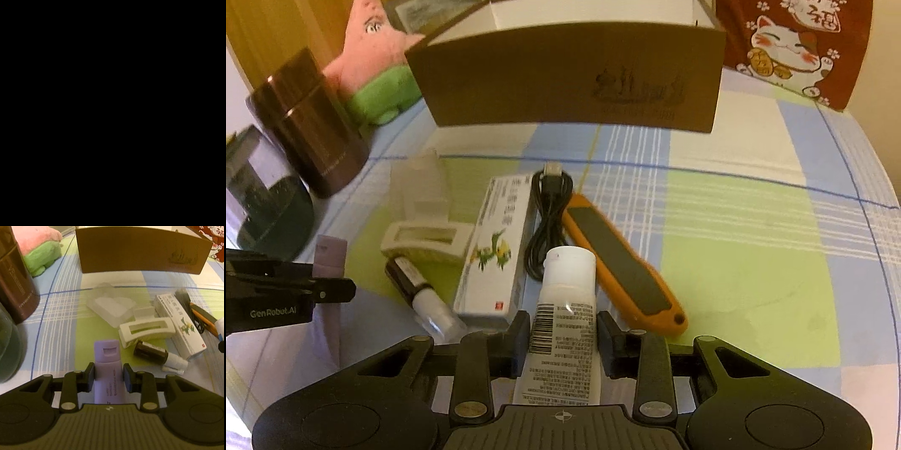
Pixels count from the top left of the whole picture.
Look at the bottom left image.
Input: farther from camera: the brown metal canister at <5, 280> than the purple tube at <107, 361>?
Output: yes
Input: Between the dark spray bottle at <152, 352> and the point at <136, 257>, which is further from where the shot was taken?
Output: the point at <136, 257>
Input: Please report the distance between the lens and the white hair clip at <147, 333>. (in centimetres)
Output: 20 cm
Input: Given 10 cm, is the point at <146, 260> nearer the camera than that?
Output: no
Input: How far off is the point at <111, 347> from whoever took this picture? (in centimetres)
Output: 14 cm
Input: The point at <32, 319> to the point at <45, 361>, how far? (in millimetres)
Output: 99 mm
